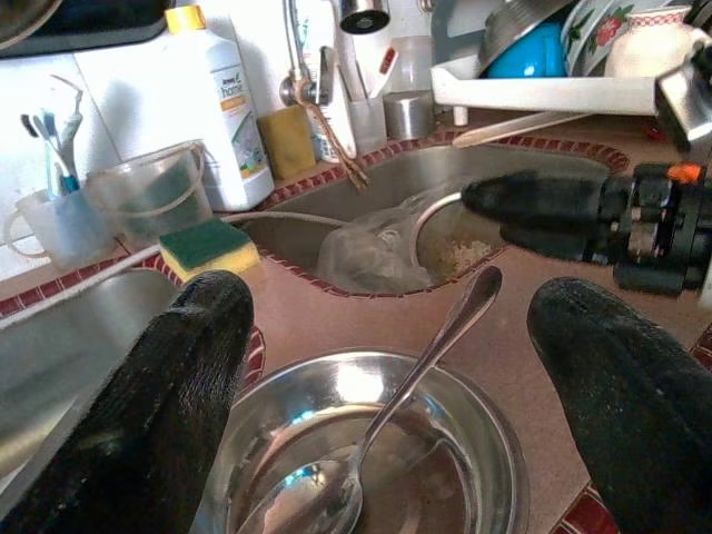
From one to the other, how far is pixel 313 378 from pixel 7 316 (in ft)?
1.207

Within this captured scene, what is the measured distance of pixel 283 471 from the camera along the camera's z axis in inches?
8.52

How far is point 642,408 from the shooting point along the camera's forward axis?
0.215 feet

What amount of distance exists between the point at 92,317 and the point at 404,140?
498 millimetres

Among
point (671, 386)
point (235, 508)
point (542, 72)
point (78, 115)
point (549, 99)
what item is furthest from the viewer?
point (542, 72)

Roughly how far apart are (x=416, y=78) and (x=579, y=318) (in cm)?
68.6

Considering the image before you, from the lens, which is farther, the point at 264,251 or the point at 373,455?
the point at 264,251

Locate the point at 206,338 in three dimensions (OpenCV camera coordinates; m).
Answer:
(-0.026, 0.013, 0.076)

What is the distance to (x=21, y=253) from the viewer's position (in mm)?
494

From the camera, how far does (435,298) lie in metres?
0.319

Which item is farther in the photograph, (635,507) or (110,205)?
(110,205)

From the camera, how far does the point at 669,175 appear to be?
19.1cm

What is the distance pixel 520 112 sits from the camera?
2.223 ft

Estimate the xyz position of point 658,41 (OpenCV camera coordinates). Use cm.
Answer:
(31.8, -23.5, 47.8)

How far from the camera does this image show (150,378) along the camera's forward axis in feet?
0.208

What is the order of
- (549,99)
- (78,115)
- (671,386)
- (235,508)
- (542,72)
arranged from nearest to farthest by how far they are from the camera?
1. (671,386)
2. (235,508)
3. (78,115)
4. (549,99)
5. (542,72)

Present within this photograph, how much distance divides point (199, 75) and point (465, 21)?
0.470 m

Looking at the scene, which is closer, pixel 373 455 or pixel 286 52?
pixel 373 455

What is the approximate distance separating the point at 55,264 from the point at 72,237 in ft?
0.145

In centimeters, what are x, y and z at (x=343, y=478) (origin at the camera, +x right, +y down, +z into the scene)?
(-0.7, 9.8, 20.2)

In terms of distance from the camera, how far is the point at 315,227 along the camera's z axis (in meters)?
0.606

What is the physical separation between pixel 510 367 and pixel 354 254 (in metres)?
0.350

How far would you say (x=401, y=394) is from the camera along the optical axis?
8.64 inches
